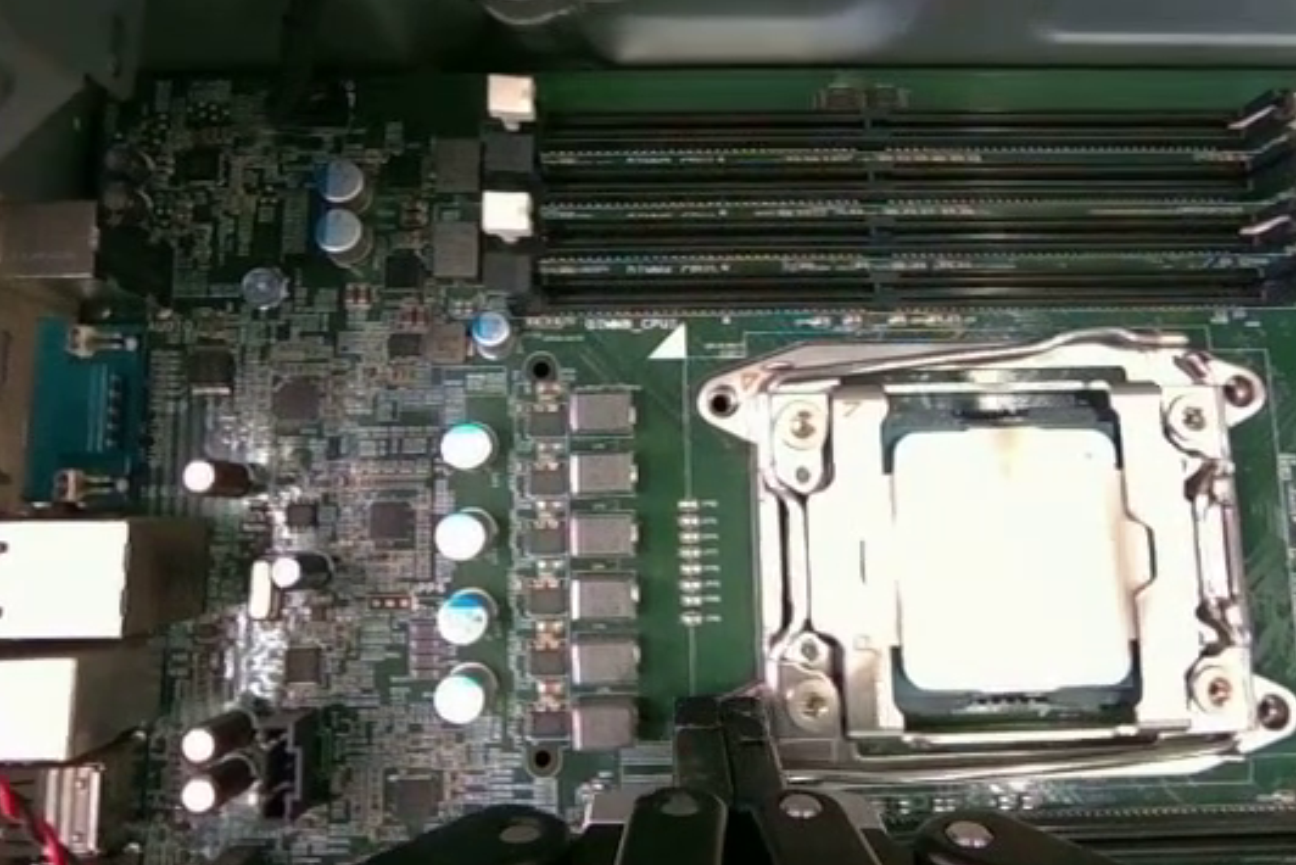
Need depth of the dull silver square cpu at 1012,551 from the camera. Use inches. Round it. Maybe 6in.
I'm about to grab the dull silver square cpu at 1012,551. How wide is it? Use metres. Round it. The dull silver square cpu at 1012,551: about 0.04m.
